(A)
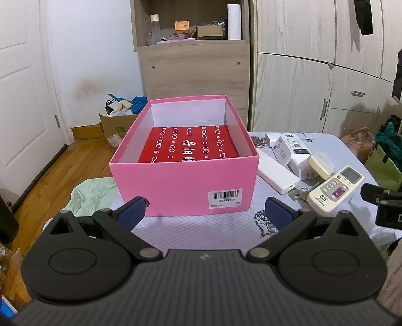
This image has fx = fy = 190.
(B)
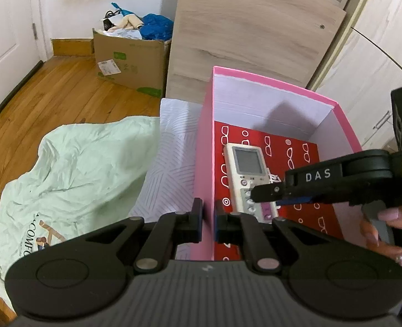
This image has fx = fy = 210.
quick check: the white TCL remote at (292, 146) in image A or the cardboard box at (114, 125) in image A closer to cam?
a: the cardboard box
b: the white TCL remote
b
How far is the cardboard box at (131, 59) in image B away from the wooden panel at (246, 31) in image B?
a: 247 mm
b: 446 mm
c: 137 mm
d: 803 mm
b
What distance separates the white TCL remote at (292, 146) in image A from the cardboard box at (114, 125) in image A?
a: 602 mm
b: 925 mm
b
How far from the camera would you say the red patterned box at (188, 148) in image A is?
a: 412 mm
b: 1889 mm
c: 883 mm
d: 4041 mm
a
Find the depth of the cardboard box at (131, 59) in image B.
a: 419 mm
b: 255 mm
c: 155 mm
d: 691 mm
d
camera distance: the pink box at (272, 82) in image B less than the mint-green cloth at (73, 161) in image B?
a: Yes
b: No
a
